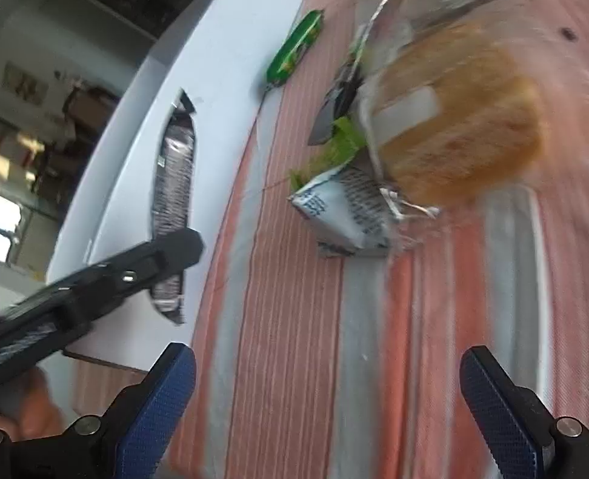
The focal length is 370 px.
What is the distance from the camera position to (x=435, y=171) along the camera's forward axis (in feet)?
0.395

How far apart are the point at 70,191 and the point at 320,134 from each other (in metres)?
4.851

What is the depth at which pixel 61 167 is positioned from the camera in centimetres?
391.1

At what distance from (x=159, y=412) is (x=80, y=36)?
4.706 m

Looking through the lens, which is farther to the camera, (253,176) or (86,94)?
(86,94)

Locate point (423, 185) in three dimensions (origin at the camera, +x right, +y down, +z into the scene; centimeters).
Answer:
(4.6, -1.9, 12.6)

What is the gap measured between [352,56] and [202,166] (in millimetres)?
156

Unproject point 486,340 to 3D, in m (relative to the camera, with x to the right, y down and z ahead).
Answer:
(0.072, 0.039, 0.125)

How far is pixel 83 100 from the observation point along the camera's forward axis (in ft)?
11.410

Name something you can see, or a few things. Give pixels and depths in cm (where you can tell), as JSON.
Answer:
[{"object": "white box wall", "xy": [220, 26], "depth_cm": 33.5}, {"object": "bagged bread", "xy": [458, 117], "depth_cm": 11.4}, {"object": "white packet", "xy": [342, 209]}]

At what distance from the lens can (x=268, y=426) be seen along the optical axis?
7.35 inches

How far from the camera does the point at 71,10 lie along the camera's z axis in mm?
3191

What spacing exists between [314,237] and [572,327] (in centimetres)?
14.7

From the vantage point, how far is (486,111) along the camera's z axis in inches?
4.22

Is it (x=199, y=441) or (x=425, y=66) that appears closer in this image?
(x=425, y=66)

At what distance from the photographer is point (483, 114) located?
0.107 meters

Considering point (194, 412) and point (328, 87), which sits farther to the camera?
point (328, 87)

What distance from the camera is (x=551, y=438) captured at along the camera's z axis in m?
0.057
